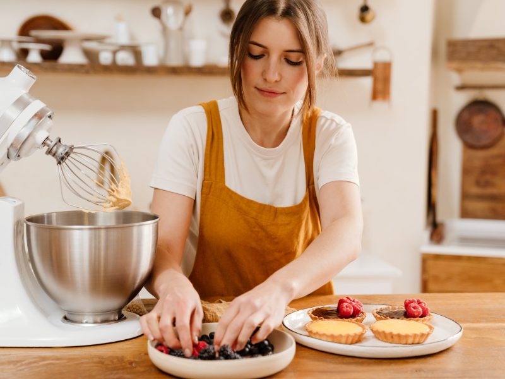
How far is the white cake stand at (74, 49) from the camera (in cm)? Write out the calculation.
Endpoints: (32, 36), (108, 36)
Real span ~ 35.7 cm
Span in the image = 108 - 32 = 76 px
Focal length ~ 600 px
Depth = focal length * real span / span in the image = 600 * 35.7 / 76 = 281.8 cm
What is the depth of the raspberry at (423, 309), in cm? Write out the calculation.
Endpoints: (420, 299), (423, 317)
Real span ~ 3.4 cm
Span in the image = sqrt((423 - 420)**2 + (317 - 299)**2) = 18 px
Depth = focal length * real span / span in the image = 600 * 3.4 / 18 = 113.3 cm
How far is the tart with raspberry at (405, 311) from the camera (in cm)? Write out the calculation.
Endpoints: (372, 311), (431, 314)
Real span ~ 11.1 cm
Span in the image = sqrt((431 - 372)**2 + (314 - 311)**2) = 59 px
Depth = focal length * real span / span in the image = 600 * 11.1 / 59 = 112.9 cm
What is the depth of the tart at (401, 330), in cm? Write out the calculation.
Endpoints: (369, 326), (432, 332)
Real span ~ 10.8 cm
Span in the image = sqrt((432 - 369)**2 + (332 - 326)**2) = 63 px
Depth = focal length * real span / span in the image = 600 * 10.8 / 63 = 102.9 cm
